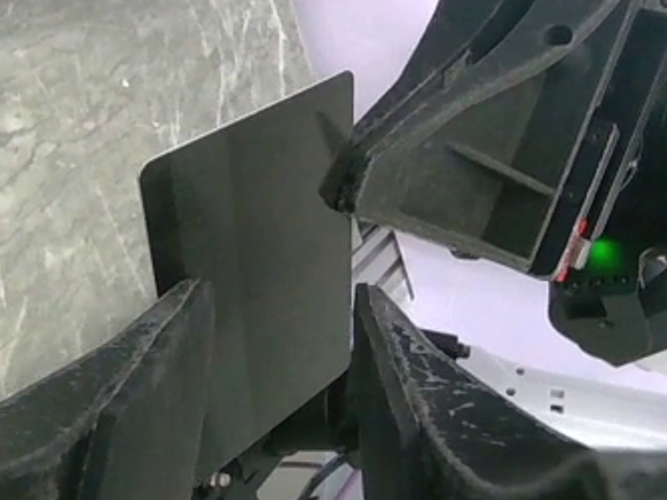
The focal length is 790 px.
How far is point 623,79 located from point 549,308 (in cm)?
14.4

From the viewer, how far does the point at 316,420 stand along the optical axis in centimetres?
53.9

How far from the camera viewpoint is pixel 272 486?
1.907 feet

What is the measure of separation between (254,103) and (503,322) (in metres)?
0.36

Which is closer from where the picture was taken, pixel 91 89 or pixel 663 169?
pixel 663 169

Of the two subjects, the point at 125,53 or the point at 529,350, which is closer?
the point at 125,53

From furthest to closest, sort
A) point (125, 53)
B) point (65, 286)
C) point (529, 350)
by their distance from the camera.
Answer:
point (529, 350) → point (125, 53) → point (65, 286)

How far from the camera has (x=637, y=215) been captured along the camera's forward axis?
1.071 ft

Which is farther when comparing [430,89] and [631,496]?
[430,89]

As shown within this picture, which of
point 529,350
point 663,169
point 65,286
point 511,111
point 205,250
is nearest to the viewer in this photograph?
point 205,250

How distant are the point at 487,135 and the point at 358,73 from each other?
0.59 metres

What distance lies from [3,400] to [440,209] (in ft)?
0.44

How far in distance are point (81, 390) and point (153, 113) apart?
454 mm

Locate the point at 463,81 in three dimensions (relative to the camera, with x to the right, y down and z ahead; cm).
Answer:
(3.2, -4.2, 19.5)

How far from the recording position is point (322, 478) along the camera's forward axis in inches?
23.74

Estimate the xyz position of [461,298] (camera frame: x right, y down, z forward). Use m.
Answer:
(0.133, 0.050, 0.835)

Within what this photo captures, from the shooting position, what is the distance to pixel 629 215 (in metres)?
0.33

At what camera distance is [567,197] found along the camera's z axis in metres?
0.23

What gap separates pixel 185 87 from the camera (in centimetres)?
56.5

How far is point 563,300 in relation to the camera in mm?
346

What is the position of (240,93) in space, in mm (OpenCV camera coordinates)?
(-75, -126, 626)

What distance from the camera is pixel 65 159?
45.5cm

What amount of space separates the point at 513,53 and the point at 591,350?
0.632 feet
